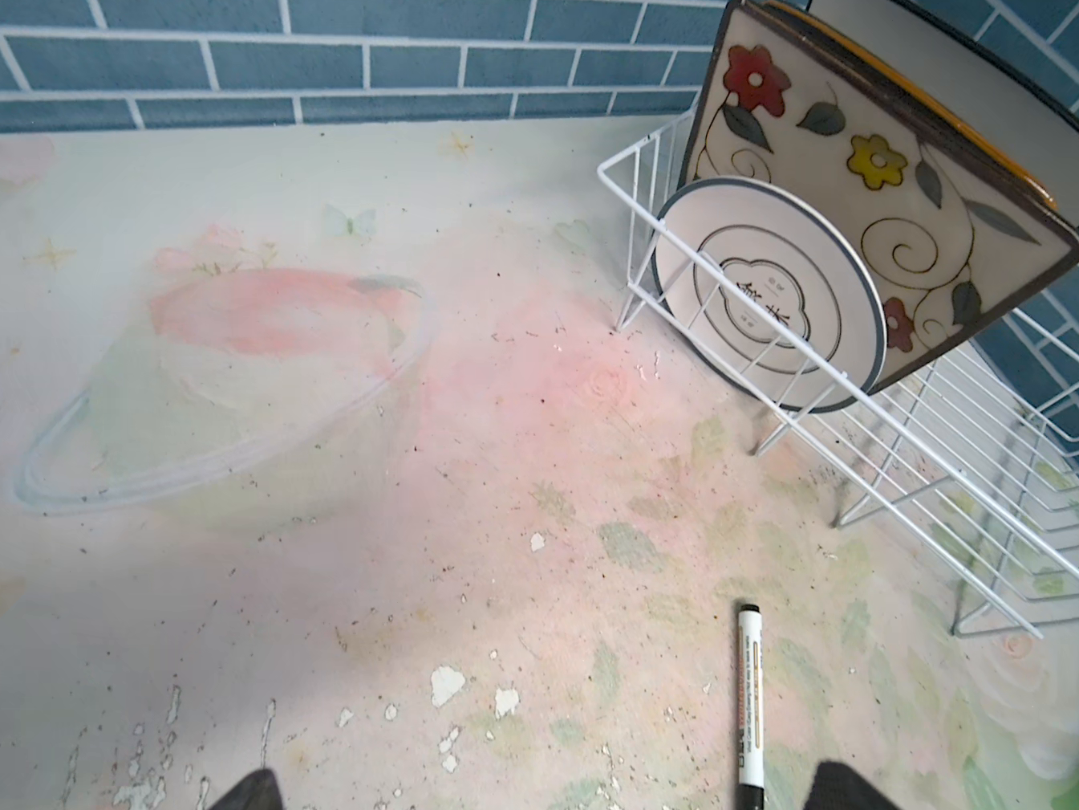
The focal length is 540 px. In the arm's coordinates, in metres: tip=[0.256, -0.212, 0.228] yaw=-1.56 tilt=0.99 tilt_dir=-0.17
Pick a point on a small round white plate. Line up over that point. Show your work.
Small round white plate: pixel (765, 237)
Spot straight below the gripper: (426, 798)
Error right in the picture ≈ 0.171 m
Error up in the picture ≈ 0.285 m
Picture right, in the arm's axes = (cos(yaw), sin(yaw)) = (cos(-1.56), sin(-1.56)) = (0.011, -1.000)
Picture up, in the arm's axes = (-sin(yaw), cos(yaw)) = (1.000, 0.011)
Move = error right × picture right + error up × picture up = 0.171 × (0.011, -1.000) + 0.285 × (1.000, 0.011) = (0.287, -0.168) m
New position = tip + move = (0.256, -0.212) + (0.287, -0.168) = (0.543, -0.380) m
Distance to move = √(0.287² + (-0.168)²) = 0.333 m
Lined up to begin with (within 0.02 m)? 0.333 ≥ 0.02, so no
